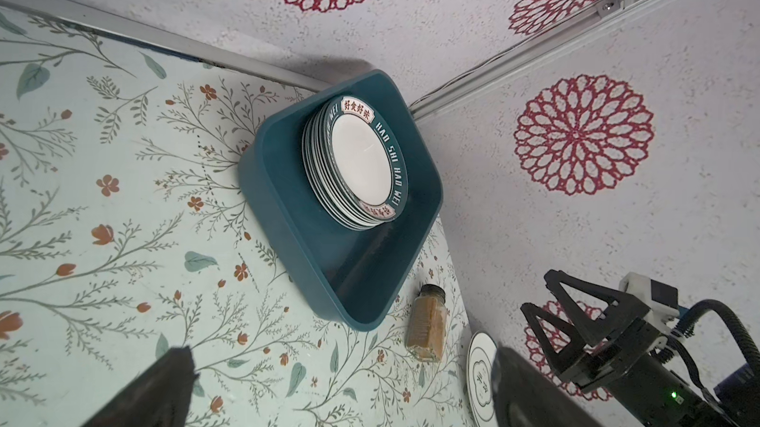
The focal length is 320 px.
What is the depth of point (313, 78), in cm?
54.2
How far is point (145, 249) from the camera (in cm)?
27.9
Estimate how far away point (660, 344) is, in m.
0.34
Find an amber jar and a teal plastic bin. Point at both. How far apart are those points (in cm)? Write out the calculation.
Amber jar: pixel (426, 332), depth ≈ 48.3 cm
Teal plastic bin: pixel (347, 267), depth ≈ 44.5 cm
Difference across the image ≈ 16.0 cm
Depth difference = 48.3 - 44.5 = 3.8 cm
Total distance = √(difference across the image² + depth difference²) = √(16.0² + 3.8²) = 16.4 cm
